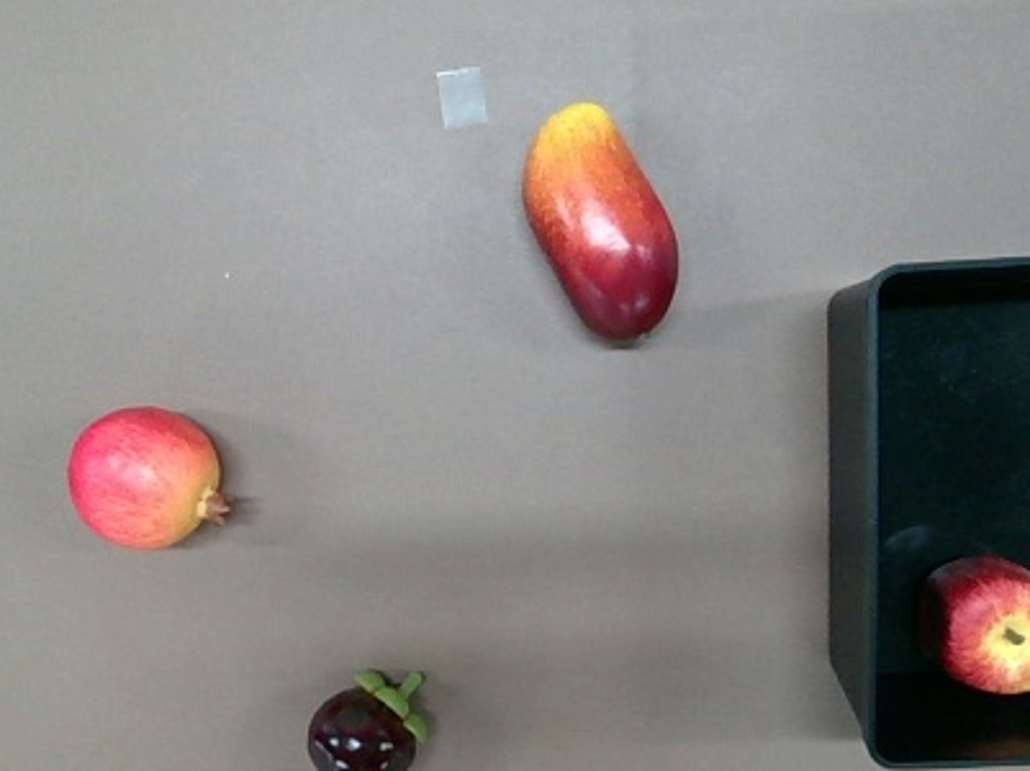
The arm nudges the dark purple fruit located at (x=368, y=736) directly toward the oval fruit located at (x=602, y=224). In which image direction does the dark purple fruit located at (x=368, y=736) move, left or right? right
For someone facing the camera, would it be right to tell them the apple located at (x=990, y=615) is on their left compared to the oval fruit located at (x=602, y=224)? yes
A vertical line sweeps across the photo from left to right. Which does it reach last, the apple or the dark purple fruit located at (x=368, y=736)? the apple
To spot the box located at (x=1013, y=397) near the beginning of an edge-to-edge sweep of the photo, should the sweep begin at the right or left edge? right
